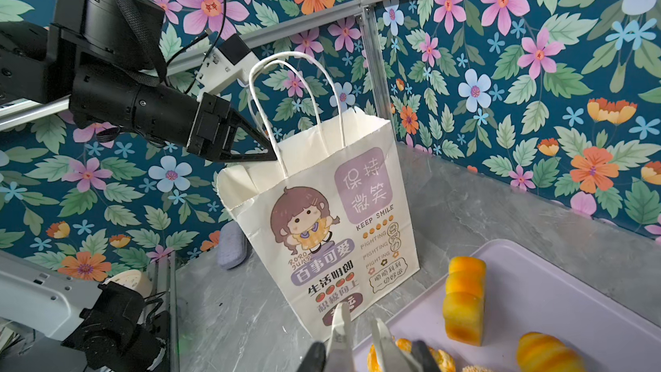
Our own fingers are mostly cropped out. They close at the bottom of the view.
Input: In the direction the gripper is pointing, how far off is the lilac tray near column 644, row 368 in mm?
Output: 139 millimeters along the approach axis.
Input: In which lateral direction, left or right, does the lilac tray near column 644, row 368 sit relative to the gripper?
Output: Right for the lilac tray near column 644, row 368.
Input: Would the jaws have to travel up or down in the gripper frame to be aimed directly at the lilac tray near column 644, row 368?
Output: Move the gripper down.
